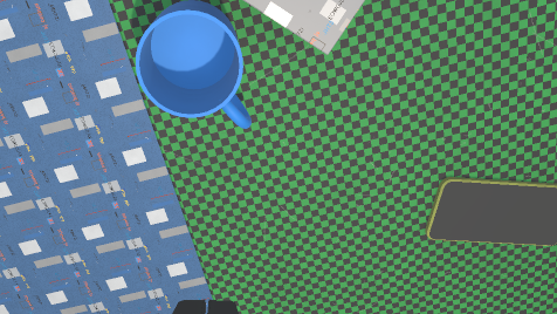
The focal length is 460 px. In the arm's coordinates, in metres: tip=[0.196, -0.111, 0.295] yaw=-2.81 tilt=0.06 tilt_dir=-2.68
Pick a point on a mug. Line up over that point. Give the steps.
Mug: pixel (192, 62)
Going straight down, the gripper lands at: (209, 63)
Offset right in the picture ~ -0.016 m
Offset up in the picture ~ 0.001 m
Picture right, in the arm's axes = (cos(yaw), sin(yaw)) = (cos(-2.81), sin(-2.81)) = (-0.946, -0.326)
Picture up, in the arm's axes = (-sin(yaw), cos(yaw)) = (0.326, -0.946)
Move = offset right * picture right + offset up * picture up = -0.016 * (-0.946, -0.326) + 0.001 * (0.326, -0.946) = (0.015, 0.004) m
Goal = tip + move = (0.196, -0.111) + (0.015, 0.004) = (0.211, -0.107) m
Distance to move = sqrt(0.015**2 + 0.004**2) = 0.016 m
Already lined up (within 0.02 m)? 0.016 < 0.02, so yes
